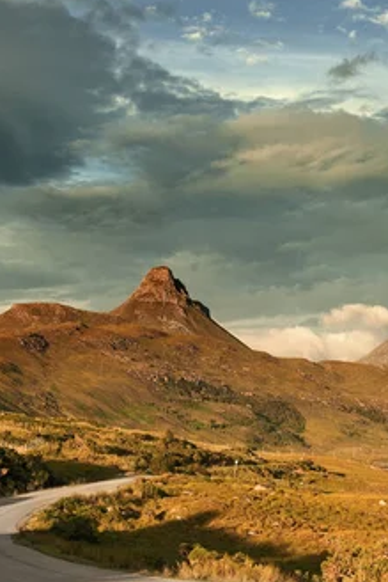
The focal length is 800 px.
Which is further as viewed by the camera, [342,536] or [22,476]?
[22,476]

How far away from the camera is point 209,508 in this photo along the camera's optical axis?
169ft

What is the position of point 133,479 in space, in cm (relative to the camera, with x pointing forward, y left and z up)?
(7004, 521, -1655)

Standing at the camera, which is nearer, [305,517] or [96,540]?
[96,540]

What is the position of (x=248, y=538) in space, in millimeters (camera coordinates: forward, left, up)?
(42604, -2956, -13277)

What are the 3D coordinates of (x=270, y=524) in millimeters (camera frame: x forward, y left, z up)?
(46273, -4450, -13616)

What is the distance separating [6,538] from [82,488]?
2760cm

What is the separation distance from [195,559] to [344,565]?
6.02m

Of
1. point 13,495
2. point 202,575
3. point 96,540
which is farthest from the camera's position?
point 13,495

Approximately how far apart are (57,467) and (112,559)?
48.8 meters

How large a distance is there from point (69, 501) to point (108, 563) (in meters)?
19.9

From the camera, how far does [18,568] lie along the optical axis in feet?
85.8

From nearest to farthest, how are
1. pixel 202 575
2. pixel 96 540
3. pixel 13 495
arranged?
pixel 202 575 < pixel 96 540 < pixel 13 495

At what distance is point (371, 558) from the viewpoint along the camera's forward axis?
2536 centimetres

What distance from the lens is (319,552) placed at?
37.1 metres

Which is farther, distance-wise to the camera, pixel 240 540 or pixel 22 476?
pixel 22 476

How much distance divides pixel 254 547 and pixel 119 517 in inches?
397

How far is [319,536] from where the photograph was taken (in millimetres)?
41613

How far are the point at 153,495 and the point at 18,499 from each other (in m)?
9.34

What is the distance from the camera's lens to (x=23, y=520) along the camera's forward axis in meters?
42.8

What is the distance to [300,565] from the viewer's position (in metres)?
34.0

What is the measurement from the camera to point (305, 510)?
54007 millimetres

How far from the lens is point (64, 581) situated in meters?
23.3
